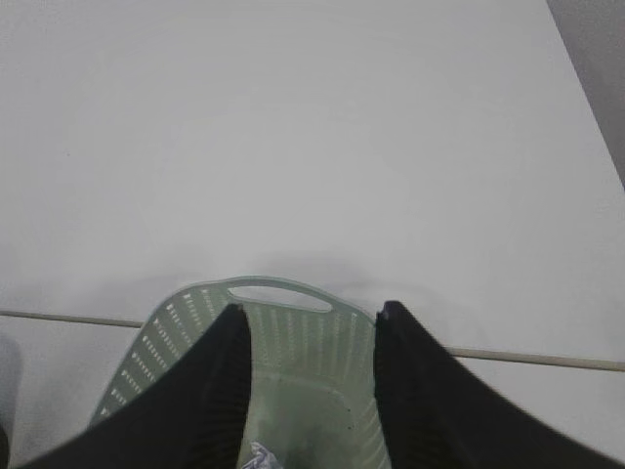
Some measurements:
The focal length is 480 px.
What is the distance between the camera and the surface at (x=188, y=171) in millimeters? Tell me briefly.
It's 507 millimeters away.
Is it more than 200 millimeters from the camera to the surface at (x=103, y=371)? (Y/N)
Y
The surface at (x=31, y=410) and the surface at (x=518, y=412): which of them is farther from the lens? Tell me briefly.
The surface at (x=31, y=410), I'd say.
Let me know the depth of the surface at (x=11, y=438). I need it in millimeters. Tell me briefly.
Estimated at 339 millimeters.
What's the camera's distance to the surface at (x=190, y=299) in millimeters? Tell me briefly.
312 millimeters.
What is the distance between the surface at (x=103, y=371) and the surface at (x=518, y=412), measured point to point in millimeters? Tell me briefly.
Close to 362 millimeters.
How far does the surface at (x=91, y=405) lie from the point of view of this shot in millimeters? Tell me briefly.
Approximately 352 millimeters.
